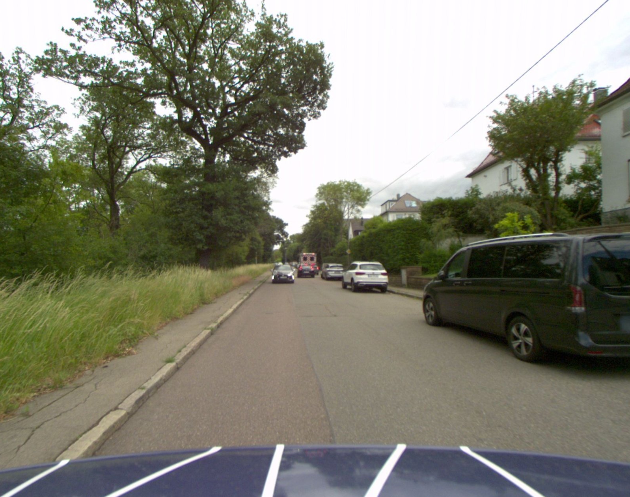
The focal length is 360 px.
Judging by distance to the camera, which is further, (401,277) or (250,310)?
(401,277)

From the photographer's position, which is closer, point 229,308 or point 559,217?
point 229,308

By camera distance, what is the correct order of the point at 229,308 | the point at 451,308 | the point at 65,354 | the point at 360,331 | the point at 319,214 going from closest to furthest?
the point at 65,354 → the point at 451,308 → the point at 360,331 → the point at 229,308 → the point at 319,214

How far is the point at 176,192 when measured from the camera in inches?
913

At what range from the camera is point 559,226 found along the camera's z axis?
22168mm

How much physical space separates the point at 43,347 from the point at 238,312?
7435mm

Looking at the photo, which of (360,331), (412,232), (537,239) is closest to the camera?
(360,331)

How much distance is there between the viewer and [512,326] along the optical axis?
591 cm

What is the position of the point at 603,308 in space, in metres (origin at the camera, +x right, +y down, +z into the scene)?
(3.41, 0.74, 4.62)

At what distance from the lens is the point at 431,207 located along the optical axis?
22.6 metres

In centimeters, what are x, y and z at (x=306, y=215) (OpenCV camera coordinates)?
(-241, -724, 8001)

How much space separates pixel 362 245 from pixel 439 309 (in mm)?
24151

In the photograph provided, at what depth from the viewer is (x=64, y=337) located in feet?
16.4

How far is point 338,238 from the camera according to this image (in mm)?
62741

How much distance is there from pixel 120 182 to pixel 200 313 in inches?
1129

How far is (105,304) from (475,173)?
33989 mm

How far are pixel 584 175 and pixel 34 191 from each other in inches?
1104

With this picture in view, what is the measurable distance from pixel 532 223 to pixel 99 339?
49.9 feet

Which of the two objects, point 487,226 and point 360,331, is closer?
point 360,331

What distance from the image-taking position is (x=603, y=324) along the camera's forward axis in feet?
15.2

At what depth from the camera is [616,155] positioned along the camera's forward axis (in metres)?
20.5

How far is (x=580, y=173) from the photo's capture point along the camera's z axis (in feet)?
75.7

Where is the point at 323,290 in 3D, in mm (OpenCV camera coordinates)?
(353, 2400, 20554)
